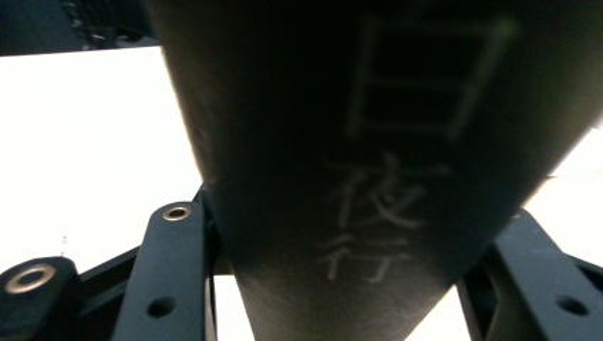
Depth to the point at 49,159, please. 196 millimetres
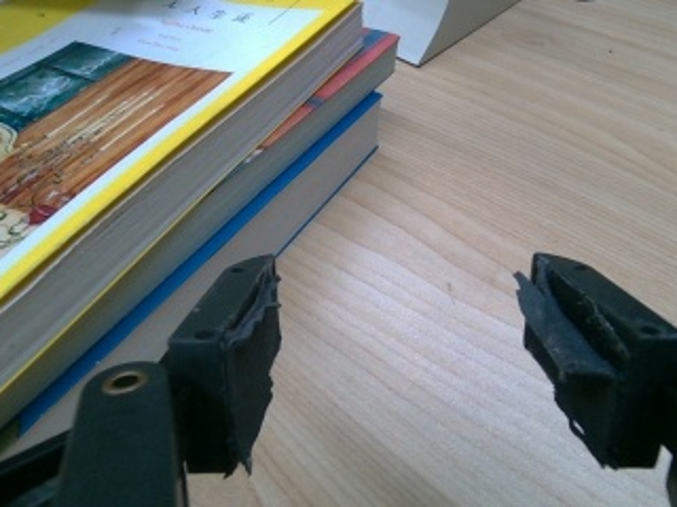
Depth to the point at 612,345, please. 69 millimetres
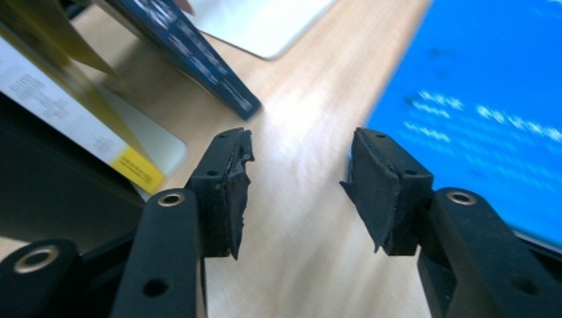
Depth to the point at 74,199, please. 125 millimetres
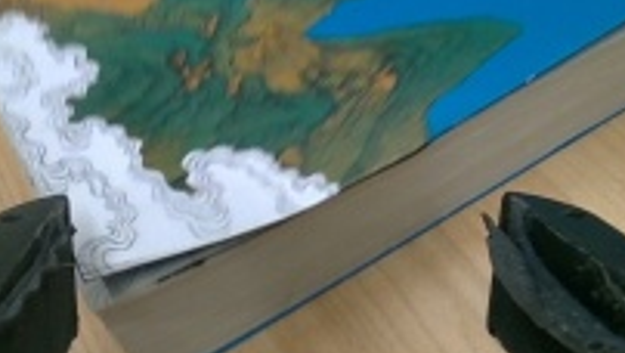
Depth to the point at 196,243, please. 110 millimetres
